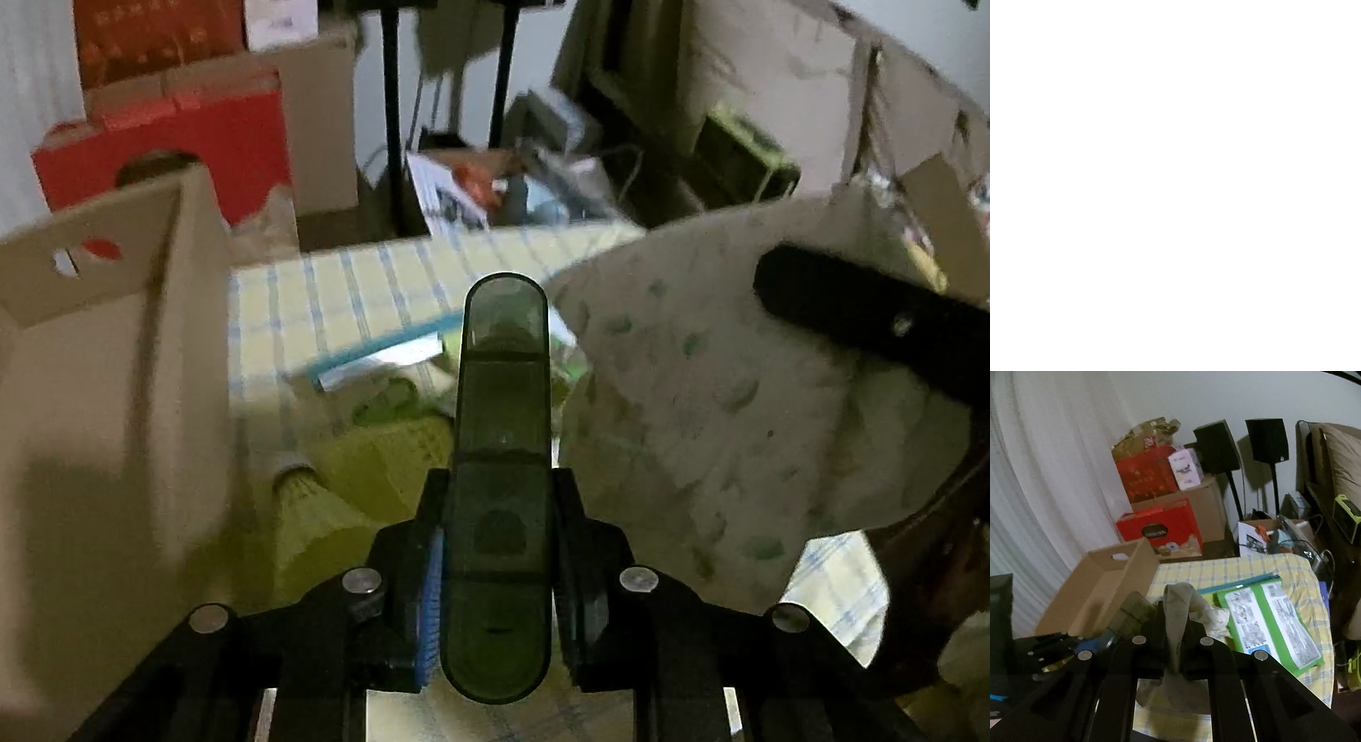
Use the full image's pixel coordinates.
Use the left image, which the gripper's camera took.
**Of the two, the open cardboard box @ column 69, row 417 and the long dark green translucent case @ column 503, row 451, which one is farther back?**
open cardboard box

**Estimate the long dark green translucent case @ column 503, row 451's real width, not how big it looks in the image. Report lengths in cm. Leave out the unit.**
2.2

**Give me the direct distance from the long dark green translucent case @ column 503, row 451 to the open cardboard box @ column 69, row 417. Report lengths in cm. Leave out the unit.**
31.0

